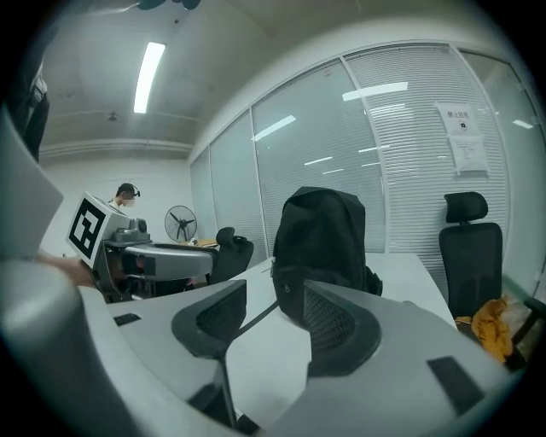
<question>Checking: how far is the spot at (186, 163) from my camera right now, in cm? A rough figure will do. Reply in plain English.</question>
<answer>The spot at (186, 163) appears at a camera distance of 250 centimetres.</answer>
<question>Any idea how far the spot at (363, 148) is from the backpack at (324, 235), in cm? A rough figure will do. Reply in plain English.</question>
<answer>The distance from the spot at (363, 148) to the backpack at (324, 235) is 80 centimetres.</answer>
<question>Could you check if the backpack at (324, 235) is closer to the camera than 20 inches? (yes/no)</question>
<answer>yes</answer>
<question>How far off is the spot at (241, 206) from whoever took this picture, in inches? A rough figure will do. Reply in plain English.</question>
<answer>The estimated depth of the spot at (241, 206) from the camera is 60 inches.</answer>
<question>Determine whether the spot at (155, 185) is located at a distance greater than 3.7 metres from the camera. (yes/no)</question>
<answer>no</answer>
